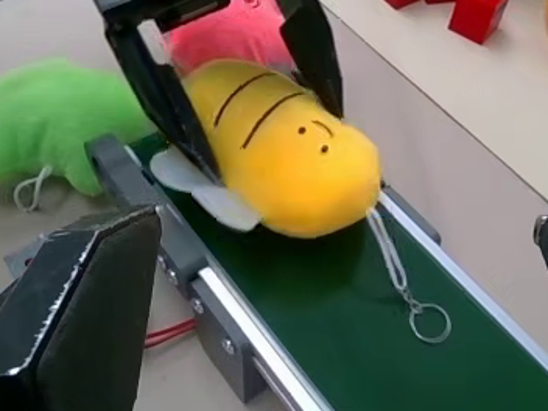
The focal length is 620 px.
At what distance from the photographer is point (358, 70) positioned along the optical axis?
444 mm

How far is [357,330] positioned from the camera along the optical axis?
0.252 metres

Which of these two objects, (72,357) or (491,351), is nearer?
(72,357)

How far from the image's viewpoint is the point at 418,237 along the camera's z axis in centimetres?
28.1

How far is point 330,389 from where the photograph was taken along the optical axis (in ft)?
0.776

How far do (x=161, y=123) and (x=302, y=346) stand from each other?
0.111 meters

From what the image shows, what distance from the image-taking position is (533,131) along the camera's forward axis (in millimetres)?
415

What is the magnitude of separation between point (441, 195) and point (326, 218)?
0.504ft

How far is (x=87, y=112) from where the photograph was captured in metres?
0.338

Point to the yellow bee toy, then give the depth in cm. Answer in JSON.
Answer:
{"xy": [281, 151], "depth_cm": 25.4}

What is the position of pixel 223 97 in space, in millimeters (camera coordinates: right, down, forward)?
(-22, -49, 278)

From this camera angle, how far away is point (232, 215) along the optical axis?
0.872 ft

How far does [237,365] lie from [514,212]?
0.206 meters

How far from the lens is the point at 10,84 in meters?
0.341

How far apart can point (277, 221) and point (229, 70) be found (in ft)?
0.257

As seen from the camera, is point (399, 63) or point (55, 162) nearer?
point (55, 162)

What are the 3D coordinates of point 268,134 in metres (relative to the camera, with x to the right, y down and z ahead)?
(-0.002, -0.030, 0.259)

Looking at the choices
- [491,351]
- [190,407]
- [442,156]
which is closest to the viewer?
[491,351]
